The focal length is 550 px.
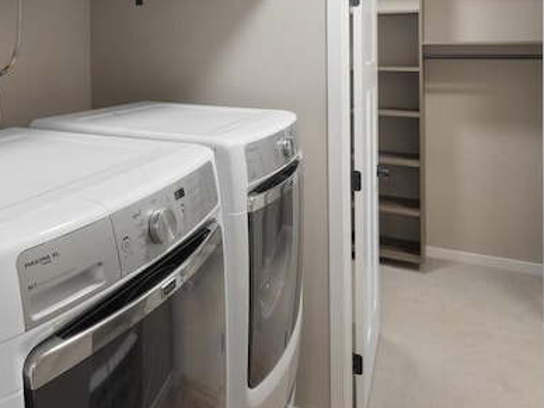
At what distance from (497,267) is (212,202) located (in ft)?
11.4

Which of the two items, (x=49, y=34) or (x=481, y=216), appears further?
(x=481, y=216)

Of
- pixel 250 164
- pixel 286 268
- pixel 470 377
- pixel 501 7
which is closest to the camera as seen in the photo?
pixel 250 164

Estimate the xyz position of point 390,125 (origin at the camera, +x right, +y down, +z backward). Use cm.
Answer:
(89, -60, -419)

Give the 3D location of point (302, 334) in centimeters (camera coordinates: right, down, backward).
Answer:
(12, 53, -228)

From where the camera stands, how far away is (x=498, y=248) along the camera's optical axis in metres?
4.09

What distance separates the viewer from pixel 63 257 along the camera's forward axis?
0.70m

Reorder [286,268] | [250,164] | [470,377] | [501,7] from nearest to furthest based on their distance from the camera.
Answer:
[250,164] → [286,268] → [470,377] → [501,7]

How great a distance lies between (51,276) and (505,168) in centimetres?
380

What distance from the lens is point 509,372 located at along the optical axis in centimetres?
285

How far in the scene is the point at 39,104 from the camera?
2.04m

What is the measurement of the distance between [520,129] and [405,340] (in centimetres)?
175

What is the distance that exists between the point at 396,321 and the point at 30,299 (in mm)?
2924

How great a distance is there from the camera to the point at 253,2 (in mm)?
2103

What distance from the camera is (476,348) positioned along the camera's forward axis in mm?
3076

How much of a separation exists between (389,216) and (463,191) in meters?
0.56

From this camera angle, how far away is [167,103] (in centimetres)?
226

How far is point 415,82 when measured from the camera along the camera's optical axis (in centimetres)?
404

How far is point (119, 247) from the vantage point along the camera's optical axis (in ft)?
2.61

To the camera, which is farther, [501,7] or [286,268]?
[501,7]

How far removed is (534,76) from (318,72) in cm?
235

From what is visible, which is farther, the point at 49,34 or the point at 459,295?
the point at 459,295

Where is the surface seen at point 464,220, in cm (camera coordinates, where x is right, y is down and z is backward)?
(142, 12, -415)
